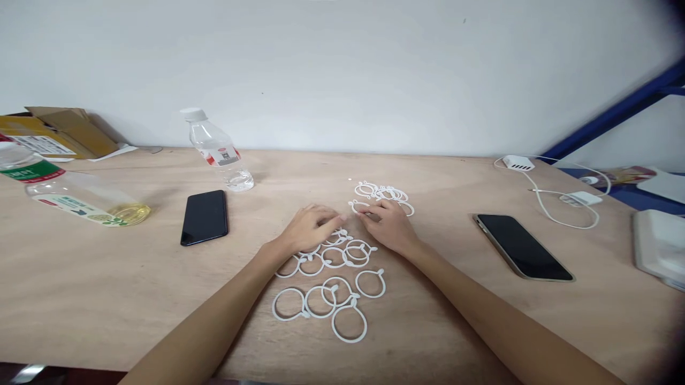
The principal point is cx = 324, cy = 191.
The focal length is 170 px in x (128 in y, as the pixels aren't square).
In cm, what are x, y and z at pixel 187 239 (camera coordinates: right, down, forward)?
(-39.9, 18.6, 48.3)

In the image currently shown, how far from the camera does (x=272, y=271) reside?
229mm

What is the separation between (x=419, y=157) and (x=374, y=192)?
0.984 ft

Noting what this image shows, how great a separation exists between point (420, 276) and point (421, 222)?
132 mm

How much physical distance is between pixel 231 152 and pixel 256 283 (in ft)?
0.97

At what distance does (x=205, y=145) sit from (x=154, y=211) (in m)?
0.24

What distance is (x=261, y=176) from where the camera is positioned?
1.514 feet

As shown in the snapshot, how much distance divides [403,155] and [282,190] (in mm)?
437

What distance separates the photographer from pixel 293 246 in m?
0.24

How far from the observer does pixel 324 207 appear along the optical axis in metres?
0.32

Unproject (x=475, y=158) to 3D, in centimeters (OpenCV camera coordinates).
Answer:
(51.4, -14.8, 56.2)

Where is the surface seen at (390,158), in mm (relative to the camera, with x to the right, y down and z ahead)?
(222, -146, 557)

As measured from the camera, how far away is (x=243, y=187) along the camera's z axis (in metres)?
0.42

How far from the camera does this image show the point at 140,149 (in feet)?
1.92

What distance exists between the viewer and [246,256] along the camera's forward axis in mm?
282

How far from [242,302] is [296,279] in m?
0.08

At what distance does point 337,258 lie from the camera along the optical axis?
28.0 cm

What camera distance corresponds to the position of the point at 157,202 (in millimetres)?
378
